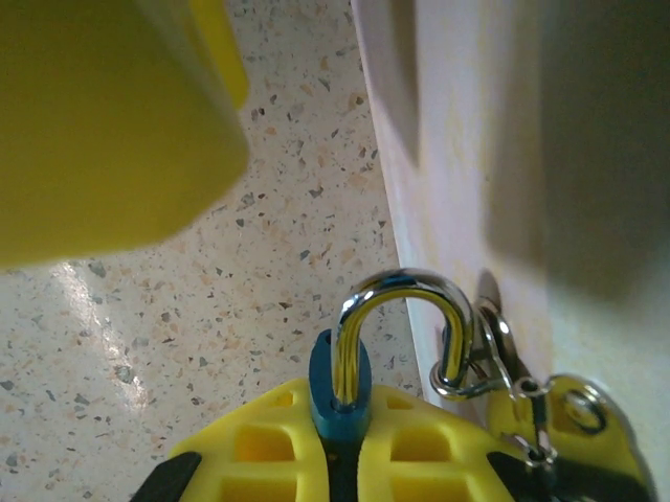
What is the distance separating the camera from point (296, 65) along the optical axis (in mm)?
99

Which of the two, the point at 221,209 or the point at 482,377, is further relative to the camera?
the point at 221,209

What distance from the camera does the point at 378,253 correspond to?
116mm

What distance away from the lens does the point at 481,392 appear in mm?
68

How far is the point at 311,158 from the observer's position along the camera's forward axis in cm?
10.6

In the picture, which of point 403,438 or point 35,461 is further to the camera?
point 35,461

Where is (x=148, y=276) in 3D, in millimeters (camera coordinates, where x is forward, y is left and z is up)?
(105, 49, -6)

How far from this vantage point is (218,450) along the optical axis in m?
0.064

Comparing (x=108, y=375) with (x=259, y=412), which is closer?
(x=259, y=412)

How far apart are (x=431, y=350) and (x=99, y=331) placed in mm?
90

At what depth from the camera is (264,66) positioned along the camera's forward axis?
3.86 inches

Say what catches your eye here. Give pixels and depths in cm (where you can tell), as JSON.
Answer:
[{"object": "padlock", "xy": [337, 395], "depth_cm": 7.1}, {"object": "pink box", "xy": [492, 157]}, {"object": "small ring", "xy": [466, 382]}]

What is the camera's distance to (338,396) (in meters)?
0.071

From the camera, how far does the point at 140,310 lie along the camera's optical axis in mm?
107

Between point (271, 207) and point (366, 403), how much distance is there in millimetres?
57

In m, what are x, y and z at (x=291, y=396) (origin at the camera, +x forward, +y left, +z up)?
(0.084, 0.009, -0.029)

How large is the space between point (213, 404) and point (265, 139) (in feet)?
0.249

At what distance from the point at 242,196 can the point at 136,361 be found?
54 millimetres
